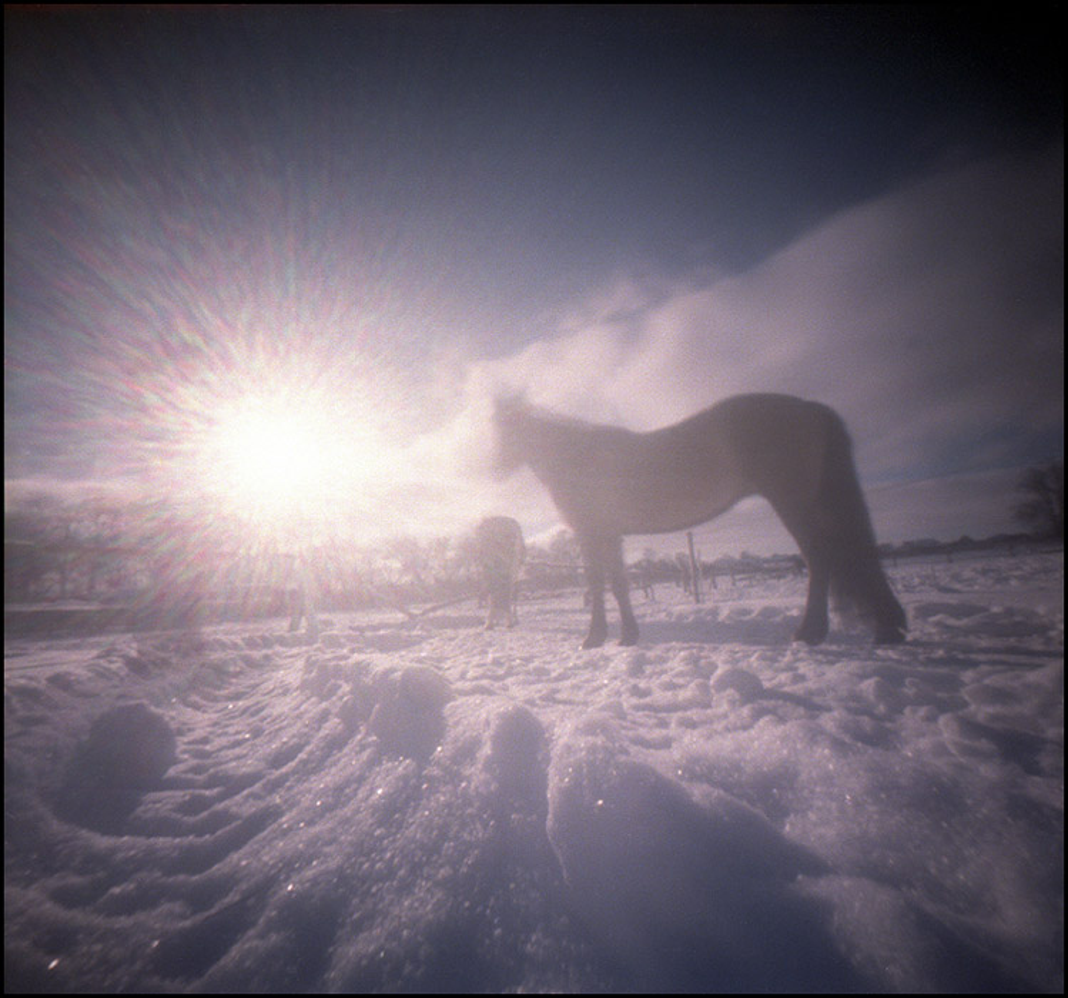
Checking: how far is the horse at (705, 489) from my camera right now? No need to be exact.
2.6 m
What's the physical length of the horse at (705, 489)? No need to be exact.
2.2 m
